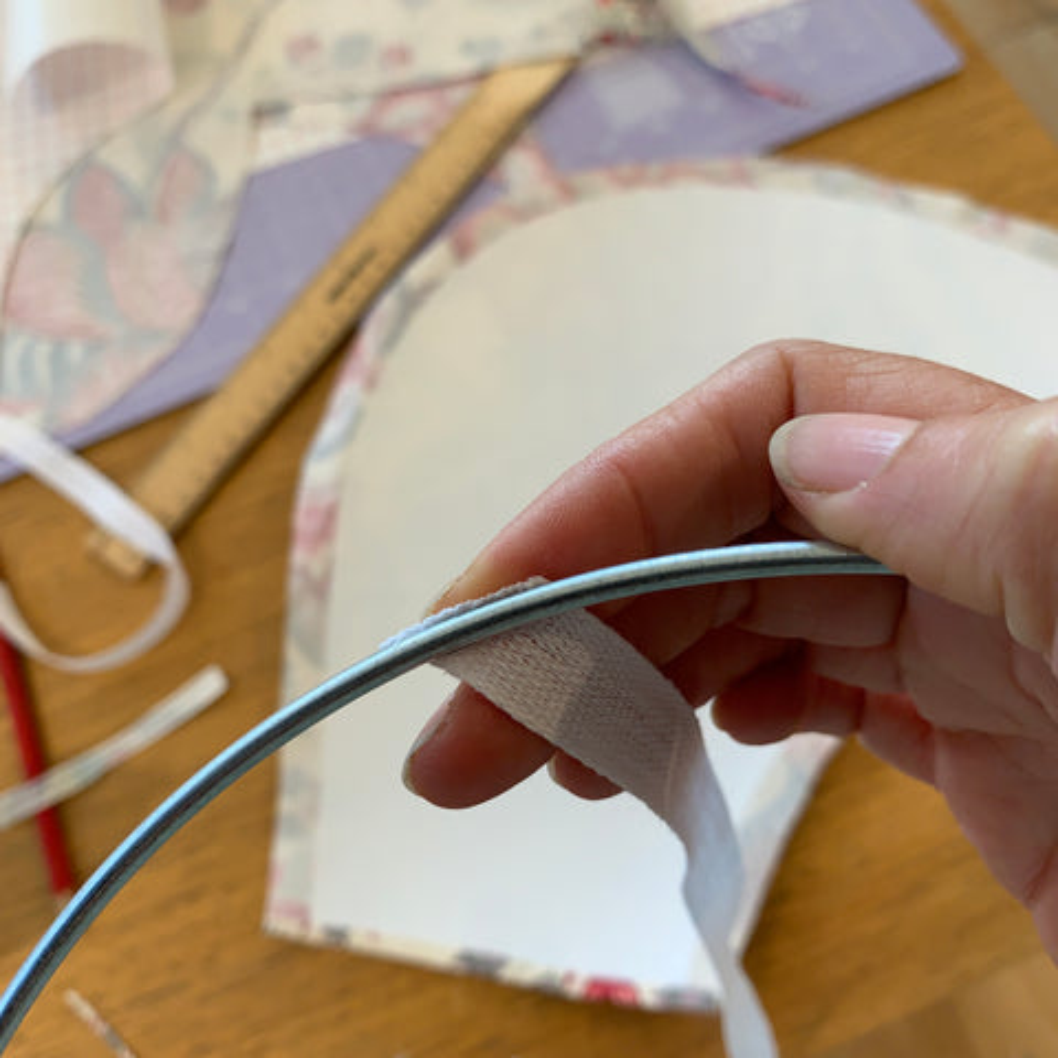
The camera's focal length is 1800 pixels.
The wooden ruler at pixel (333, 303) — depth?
72.4 cm
